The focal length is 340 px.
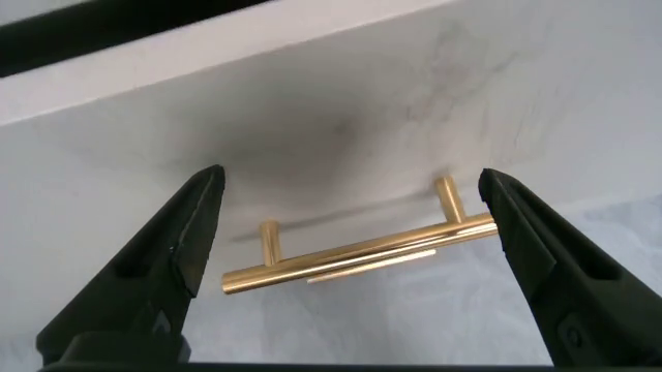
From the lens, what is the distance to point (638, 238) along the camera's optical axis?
54.2cm

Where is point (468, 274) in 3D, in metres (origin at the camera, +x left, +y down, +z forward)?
(-0.233, 0.151, 0.566)

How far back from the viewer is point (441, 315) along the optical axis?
0.550m

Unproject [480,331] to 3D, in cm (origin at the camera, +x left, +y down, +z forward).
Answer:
(-23.9, 23.2, 53.2)

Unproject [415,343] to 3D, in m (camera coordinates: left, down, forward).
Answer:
(-0.138, 0.256, 0.541)

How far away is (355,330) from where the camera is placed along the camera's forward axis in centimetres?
56.6

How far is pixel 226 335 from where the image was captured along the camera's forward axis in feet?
1.969

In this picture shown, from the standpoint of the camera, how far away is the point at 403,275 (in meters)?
0.582

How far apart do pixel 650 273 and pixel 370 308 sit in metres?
0.437

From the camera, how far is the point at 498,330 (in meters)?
0.528

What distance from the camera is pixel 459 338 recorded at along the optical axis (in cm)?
53.3

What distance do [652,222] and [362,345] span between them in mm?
514

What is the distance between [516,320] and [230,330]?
1.573 ft

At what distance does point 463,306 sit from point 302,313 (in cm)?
27.0

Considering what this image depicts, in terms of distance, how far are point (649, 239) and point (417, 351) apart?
0.414 m

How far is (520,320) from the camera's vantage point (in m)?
0.526

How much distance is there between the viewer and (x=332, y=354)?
1.826 feet

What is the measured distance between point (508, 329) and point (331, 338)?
0.923ft
